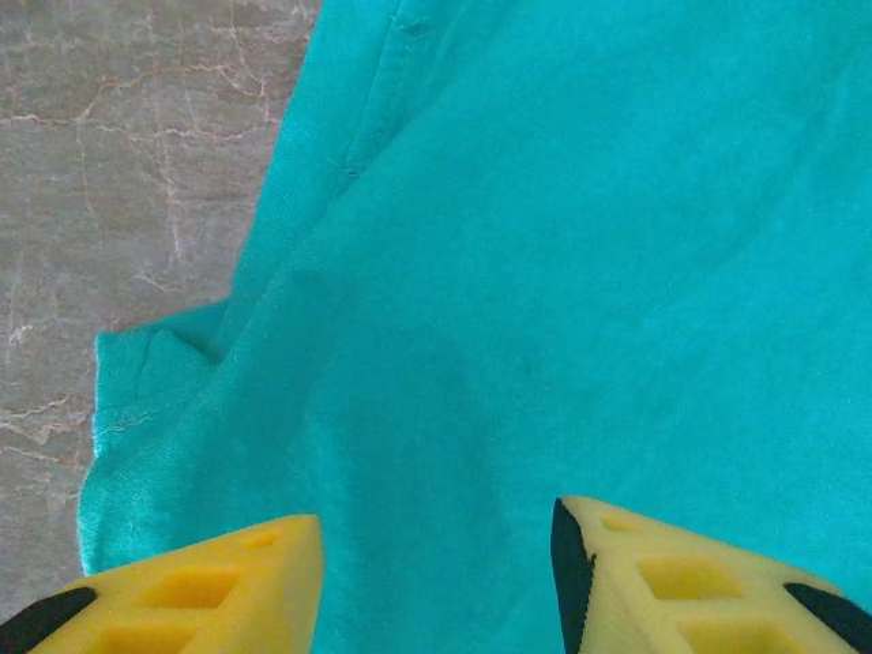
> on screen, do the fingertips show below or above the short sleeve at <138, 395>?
The fingertips appear below the short sleeve at <138, 395> in the shot.
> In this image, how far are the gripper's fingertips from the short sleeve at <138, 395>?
Around 7.9cm, I'd say.
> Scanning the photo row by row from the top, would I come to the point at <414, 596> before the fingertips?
No.
